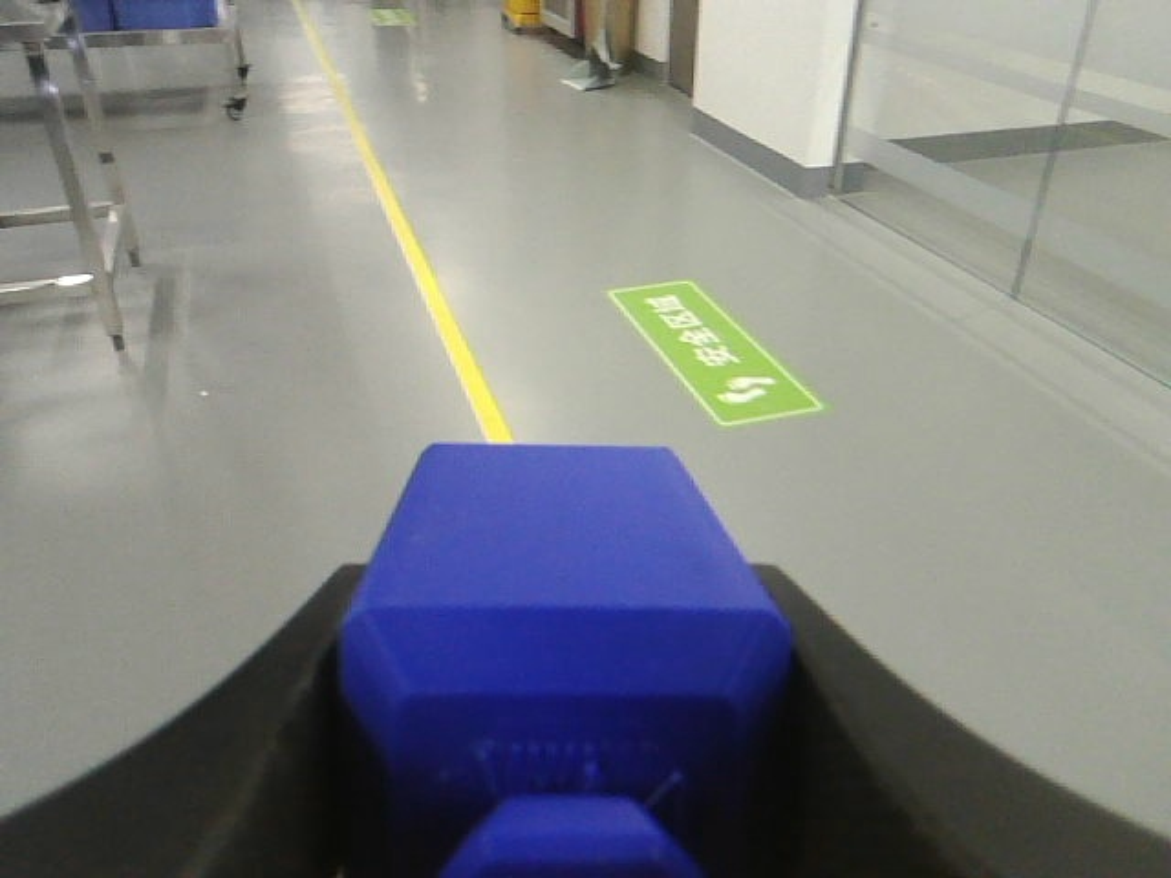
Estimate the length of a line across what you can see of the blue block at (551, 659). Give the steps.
Physical size ~ 4.7 cm
Edges: (343, 659), (787, 659)
Size in pixels = 787 - 343 = 444 px
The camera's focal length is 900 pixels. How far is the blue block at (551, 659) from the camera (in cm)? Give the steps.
Depth = focal length * physical size / size in pixels = 900 * 4.7 / 444 = 9.5 cm
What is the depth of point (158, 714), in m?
1.30
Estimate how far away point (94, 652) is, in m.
1.40
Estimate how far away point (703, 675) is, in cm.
9.4
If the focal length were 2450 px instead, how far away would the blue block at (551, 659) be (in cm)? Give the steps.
Depth = focal length * physical size / size in pixels = 2450 * 4.7 / 444 = 25.9 cm
